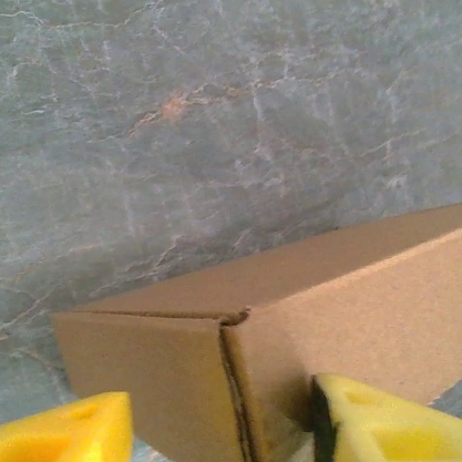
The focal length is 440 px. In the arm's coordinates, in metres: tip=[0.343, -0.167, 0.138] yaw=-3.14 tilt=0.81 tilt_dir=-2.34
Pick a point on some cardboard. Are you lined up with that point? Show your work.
Cardboard: pixel (397, 304)
Spot straight below the gripper: (216, 400)
Gap right in the picture ≈ 0.052 m
Gap up in the picture ≈ 0.019 m
Picture right, in the arm's axes = (cos(yaw), sin(yaw)) = (cos(-3.14), sin(-3.14)) = (-1.000, -0.002)
Picture up, in the arm's axes = (-sin(yaw), cos(yaw)) = (0.002, -1.000)
Move = gap right * picture right + gap up * picture up = 0.052 * (-1.000, -0.002) + 0.019 * (0.002, -1.000) = (-0.052, -0.019) m
New position = tip + move = (0.343, -0.167) + (-0.052, -0.019) = (0.291, -0.186) m
Length of the move = sqrt((-0.052)^2 + (-0.019)^2) = 0.055 m
Lined up (within 0.02 m)? 0.055 >= 0.02, so no
